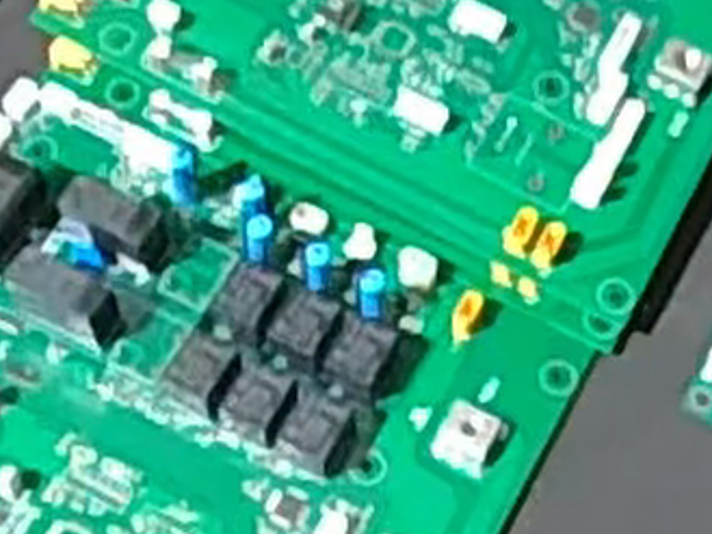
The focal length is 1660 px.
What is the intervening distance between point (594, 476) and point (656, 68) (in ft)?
0.422

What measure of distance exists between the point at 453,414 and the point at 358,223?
67 millimetres

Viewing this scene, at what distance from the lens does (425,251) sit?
0.496m

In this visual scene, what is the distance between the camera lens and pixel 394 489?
0.471 m

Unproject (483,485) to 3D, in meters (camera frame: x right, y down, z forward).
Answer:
(0.036, 0.062, 0.473)

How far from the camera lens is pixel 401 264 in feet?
1.629

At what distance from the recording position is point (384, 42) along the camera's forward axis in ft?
1.671

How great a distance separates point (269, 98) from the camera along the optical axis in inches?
19.86

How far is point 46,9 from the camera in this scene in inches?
20.00

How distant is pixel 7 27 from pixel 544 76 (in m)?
0.173

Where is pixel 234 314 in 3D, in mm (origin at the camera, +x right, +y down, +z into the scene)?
(-35, 14, 488)

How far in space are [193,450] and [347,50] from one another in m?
0.130

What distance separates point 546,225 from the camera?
48.2cm

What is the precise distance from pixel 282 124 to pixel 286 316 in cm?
6.1

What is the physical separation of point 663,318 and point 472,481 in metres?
0.078

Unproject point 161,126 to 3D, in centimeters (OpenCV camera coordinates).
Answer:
(-6.1, -4.5, 52.8)

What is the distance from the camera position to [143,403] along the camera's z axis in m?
0.484

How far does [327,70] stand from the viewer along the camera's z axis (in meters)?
0.506
